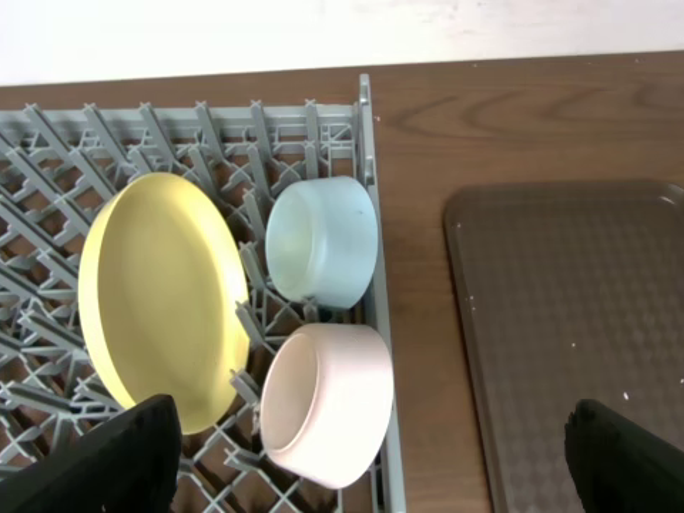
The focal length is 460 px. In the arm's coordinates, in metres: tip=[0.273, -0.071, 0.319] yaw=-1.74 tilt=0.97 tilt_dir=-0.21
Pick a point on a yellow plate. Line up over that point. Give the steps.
Yellow plate: at (157, 298)
Where the gripper would land: (348, 484)
Gap right in the image ≈ -0.143 m
Gap up in the image ≈ 0.119 m
Image right, in the arm's axes = (cos(yaw), sin(yaw)) = (cos(-1.74), sin(-1.74)) = (-0.168, -0.986)
Image up, in the arm's axes = (-sin(yaw), cos(yaw)) = (0.986, -0.168)
Move = gap right × image right + gap up × image up = -0.143 × (-0.168, -0.986) + 0.119 × (0.986, -0.168) = (0.141, 0.121) m
Goal = tip + move = (0.273, -0.071) + (0.141, 0.121) = (0.414, 0.050) m
Length of the move = √(0.141² + 0.121²) = 0.186 m
Already lined up (within 0.02 m)? 0.186 ≥ 0.02, so no
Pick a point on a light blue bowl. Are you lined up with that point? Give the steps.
Light blue bowl: at (322, 244)
Where the gripper would land: (348, 484)
Gap right in the image ≈ -0.025 m
Gap up in the image ≈ 0.162 m
Image right, in the arm's axes = (cos(yaw), sin(yaw)) = (cos(-1.74), sin(-1.74)) = (-0.168, -0.986)
Image up, in the arm's axes = (-sin(yaw), cos(yaw)) = (0.986, -0.168)
Move = gap right × image right + gap up × image up = -0.025 × (-0.168, -0.986) + 0.162 × (0.986, -0.168) = (0.164, -0.003) m
Goal = tip + move = (0.273, -0.071) + (0.164, -0.003) = (0.437, -0.074) m
Length of the move = √(0.164² + (-0.003)²) = 0.164 m
Lined up (within 0.02 m)? 0.164 ≥ 0.02, so no
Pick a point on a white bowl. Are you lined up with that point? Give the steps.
White bowl: at (329, 399)
Where the gripper would land: (348, 484)
Gap right in the image ≈ -0.014 m
Gap up in the image ≈ 0.046 m
Image right, in the arm's axes = (cos(yaw), sin(yaw)) = (cos(-1.74), sin(-1.74)) = (-0.168, -0.986)
Image up, in the arm's axes = (-sin(yaw), cos(yaw)) = (0.986, -0.168)
Move = gap right × image right + gap up × image up = -0.014 × (-0.168, -0.986) + 0.046 × (0.986, -0.168) = (0.048, 0.006) m
Goal = tip + move = (0.273, -0.071) + (0.048, 0.006) = (0.321, -0.065) m
Length of the move = √(0.048² + 0.006²) = 0.048 m
Lined up (within 0.02 m)? 0.048 ≥ 0.02, so no
